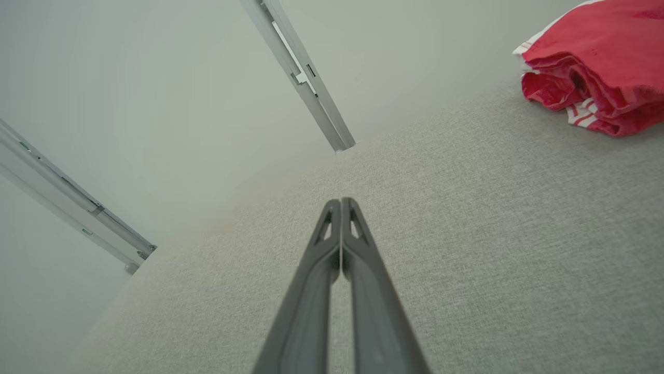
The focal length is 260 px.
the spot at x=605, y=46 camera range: 7 inches.
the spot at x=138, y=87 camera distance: 30 inches.
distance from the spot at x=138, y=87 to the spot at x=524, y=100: 38 inches.
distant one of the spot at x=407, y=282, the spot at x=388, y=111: The spot at x=388, y=111.
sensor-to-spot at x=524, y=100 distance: 12 inches.
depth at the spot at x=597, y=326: 5 inches.
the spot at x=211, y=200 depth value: 39 inches.
